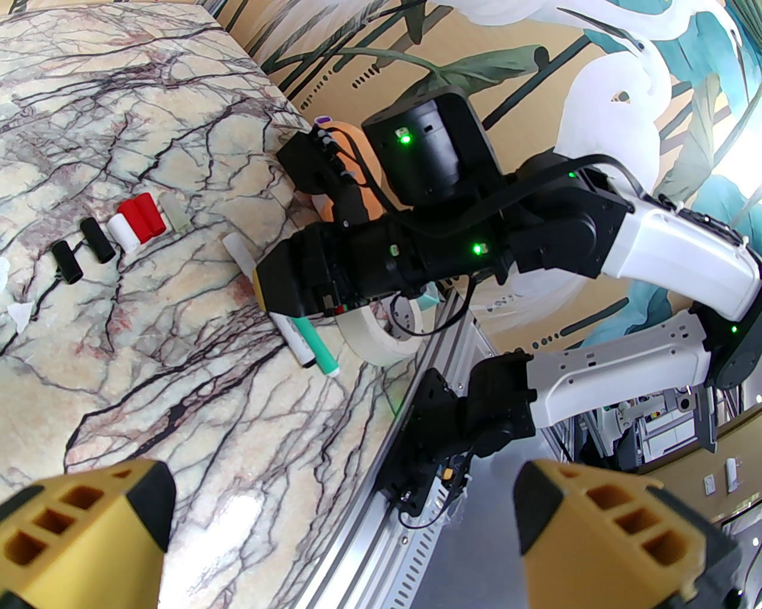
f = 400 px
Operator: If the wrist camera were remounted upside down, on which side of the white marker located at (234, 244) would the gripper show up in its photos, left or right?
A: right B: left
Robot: B
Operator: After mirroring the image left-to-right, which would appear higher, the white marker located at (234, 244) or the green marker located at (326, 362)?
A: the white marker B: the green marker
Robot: A
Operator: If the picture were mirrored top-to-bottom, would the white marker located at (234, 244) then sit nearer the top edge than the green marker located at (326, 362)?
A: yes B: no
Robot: B
